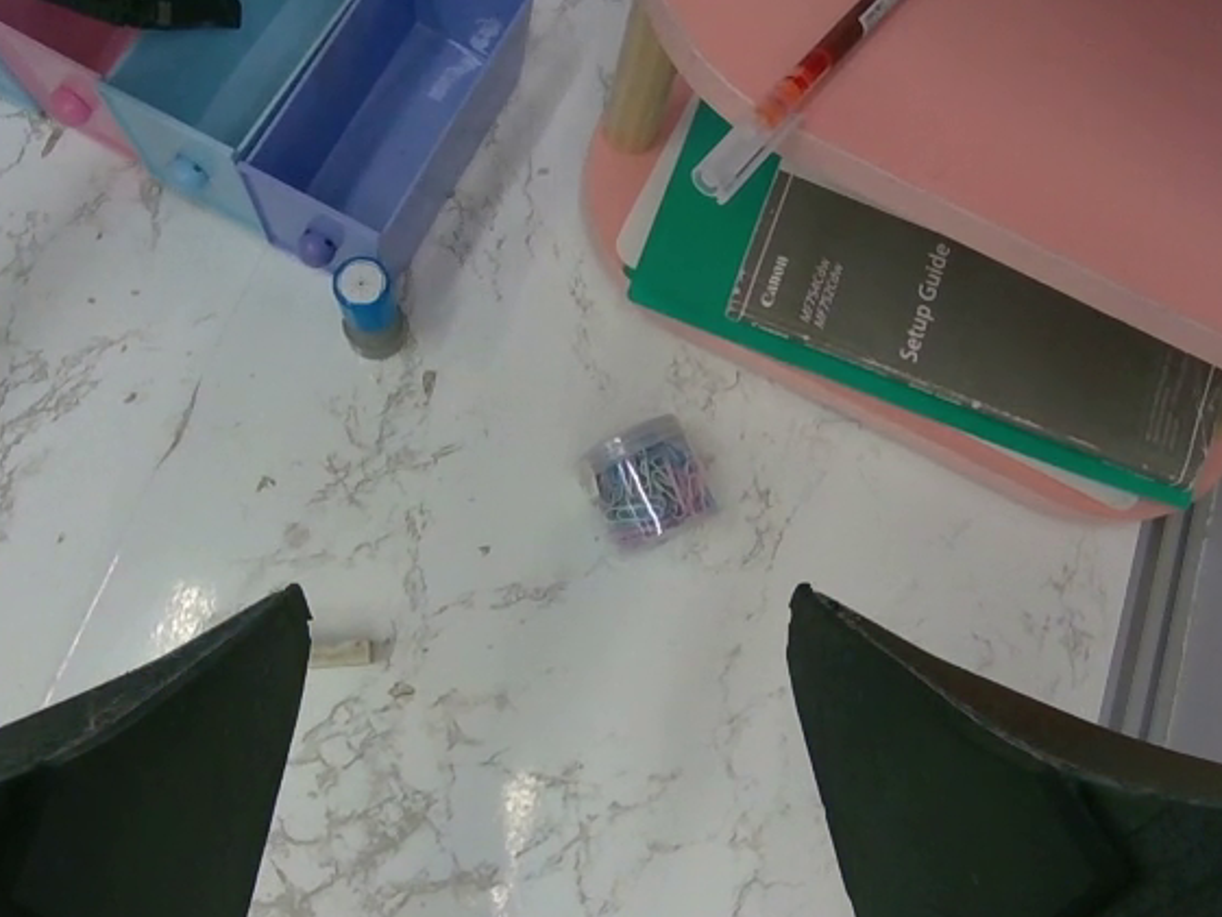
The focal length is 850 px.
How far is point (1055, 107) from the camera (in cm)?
29.8
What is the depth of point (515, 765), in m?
0.423
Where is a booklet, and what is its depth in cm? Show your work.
Position in the image: (952, 319)
Edge pixels: (751, 241), (1217, 420)
Span in the image = √((1217 − 751)² + (420 − 241)²) = 499 px
Physical span ≈ 25.8 cm
Distance = focal length × physical span ÷ span in the image = 850 × 25.8 ÷ 499 = 43.9 cm
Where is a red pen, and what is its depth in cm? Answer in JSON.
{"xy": [822, 68], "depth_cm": 28.6}
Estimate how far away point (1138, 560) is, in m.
0.481
